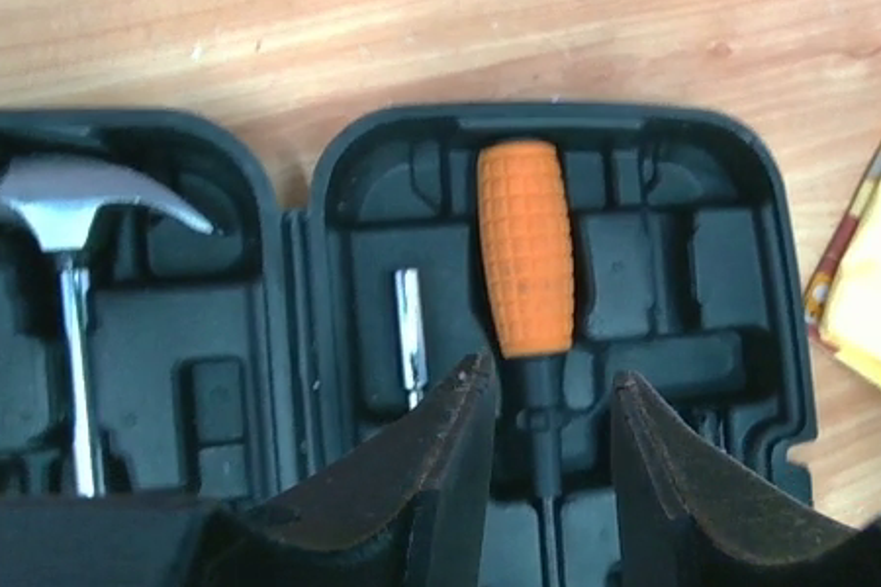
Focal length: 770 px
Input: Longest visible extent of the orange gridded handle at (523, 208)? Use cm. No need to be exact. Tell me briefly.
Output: 6 centimeters, roughly.
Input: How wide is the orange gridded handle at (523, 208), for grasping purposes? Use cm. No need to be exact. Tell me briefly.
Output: Looks like 3 centimeters.
